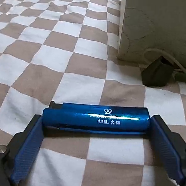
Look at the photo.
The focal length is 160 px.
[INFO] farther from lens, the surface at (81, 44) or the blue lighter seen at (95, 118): the surface at (81, 44)
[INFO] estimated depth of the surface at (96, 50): 18.3 centimetres
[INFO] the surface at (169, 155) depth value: 7.7 centimetres
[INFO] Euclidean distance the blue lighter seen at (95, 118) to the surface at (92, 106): 1.1 centimetres
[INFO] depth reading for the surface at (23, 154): 7.7 centimetres
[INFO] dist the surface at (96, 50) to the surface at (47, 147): 12.4 centimetres
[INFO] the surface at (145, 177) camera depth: 9.3 centimetres
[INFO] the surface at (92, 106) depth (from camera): 11.7 centimetres
